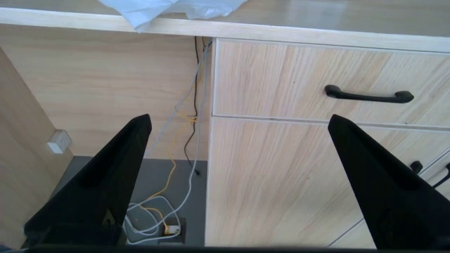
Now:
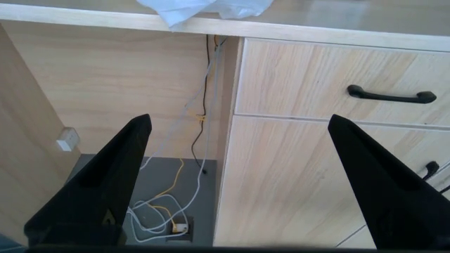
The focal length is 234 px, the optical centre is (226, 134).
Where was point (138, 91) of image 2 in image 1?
[128, 93]
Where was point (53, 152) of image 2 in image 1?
[43, 154]
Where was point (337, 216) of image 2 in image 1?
[325, 216]
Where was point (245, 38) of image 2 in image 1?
[216, 38]
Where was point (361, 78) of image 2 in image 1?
[337, 78]
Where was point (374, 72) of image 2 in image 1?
[350, 72]
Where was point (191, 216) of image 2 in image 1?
[183, 218]
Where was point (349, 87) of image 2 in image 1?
[326, 87]
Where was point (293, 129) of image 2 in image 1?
[274, 130]
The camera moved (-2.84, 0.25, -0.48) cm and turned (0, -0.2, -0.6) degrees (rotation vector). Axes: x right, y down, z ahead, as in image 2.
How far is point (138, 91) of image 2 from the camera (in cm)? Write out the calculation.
In image 1: (128, 93)
Lens distortion: small
Corrected for the turn = (128, 93) rotated by (0, 0.2, 0.6) degrees = (129, 92)
Shift in x = 129 - 138 = -9 px, too small to triangulate
Estimated depth ≈ 85.5 cm
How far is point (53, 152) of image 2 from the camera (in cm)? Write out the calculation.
In image 1: (43, 154)
Lens distortion: small
Corrected for the turn = (43, 154) rotated by (0, 0.2, 0.6) degrees = (44, 152)
Shift in x = 44 - 53 = -9 px, too small to triangulate
Estimated depth ≈ 91.5 cm
